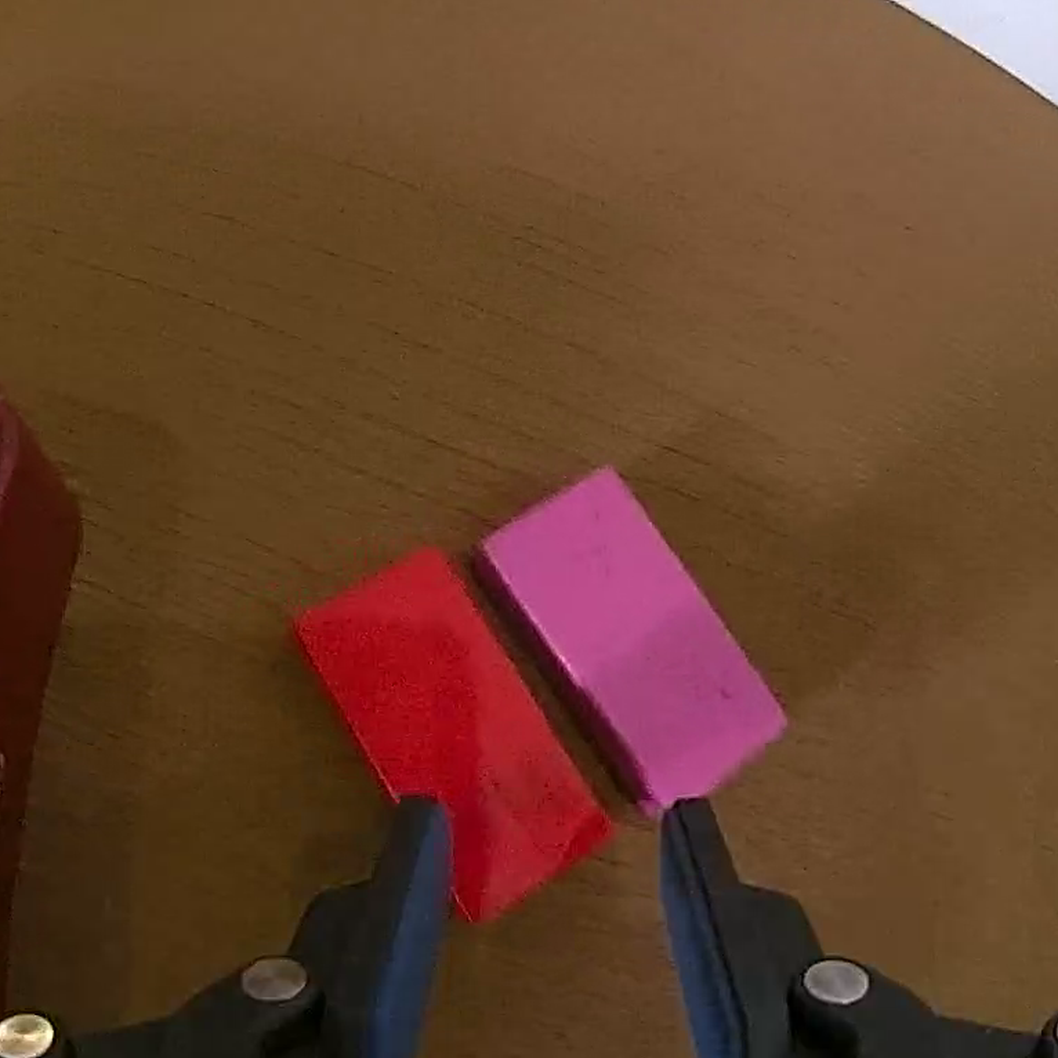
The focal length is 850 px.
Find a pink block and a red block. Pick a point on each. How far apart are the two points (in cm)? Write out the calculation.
Pink block: pixel (677, 707), depth ~ 13.3 cm
Red block: pixel (439, 713), depth ~ 12.7 cm
Offset across the image ~ 3.7 cm
Depth offset = 13.3 - 12.7 = 0.6 cm
Straight-line distance = sqrt(offset across the image**2 + depth offset**2) = sqrt(3.7**2 + 0.6**2) = 3.7 cm
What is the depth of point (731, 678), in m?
0.136
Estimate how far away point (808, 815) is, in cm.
14.7
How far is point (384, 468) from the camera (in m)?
0.146
